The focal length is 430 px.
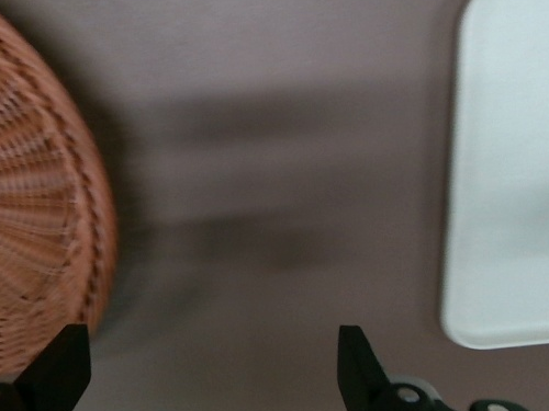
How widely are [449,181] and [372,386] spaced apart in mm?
212

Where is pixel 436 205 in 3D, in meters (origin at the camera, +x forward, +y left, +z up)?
(0.302, -0.112, 0.000)

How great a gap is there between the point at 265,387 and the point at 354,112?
23.1cm

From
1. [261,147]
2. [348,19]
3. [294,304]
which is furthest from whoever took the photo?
[294,304]

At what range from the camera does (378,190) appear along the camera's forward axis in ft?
0.967

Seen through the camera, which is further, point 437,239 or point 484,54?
point 437,239

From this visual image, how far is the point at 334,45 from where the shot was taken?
0.848 feet

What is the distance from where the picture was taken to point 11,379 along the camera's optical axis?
0.924 feet

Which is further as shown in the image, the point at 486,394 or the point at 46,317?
the point at 486,394

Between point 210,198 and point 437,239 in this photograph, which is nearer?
point 210,198

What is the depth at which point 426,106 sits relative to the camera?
0.276 metres

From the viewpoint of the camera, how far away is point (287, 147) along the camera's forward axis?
0.279 m

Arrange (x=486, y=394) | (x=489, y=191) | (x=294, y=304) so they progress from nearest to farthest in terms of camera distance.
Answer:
1. (x=489, y=191)
2. (x=294, y=304)
3. (x=486, y=394)

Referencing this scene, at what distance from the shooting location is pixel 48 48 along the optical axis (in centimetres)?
24.4

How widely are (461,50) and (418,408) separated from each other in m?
0.228

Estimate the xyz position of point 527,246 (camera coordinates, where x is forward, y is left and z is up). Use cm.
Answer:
(31.6, -18.1, -2.9)

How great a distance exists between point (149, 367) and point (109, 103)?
210 mm

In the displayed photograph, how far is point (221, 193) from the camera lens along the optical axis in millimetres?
287

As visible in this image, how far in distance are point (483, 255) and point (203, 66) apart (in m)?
0.237

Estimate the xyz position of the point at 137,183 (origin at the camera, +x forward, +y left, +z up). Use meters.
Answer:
(0.279, 0.091, 0.015)

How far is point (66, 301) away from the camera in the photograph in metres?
0.271

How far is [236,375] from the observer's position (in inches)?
13.61

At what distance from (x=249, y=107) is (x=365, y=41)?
0.264ft
